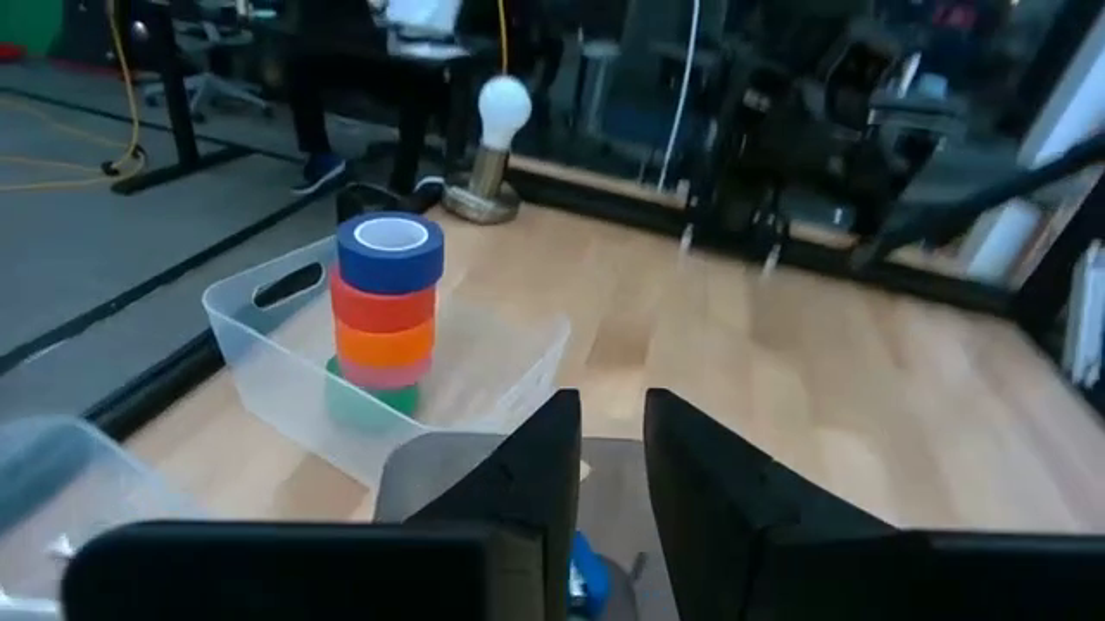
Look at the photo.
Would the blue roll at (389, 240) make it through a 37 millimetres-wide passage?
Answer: No
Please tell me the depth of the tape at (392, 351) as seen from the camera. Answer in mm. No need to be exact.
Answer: 337 millimetres
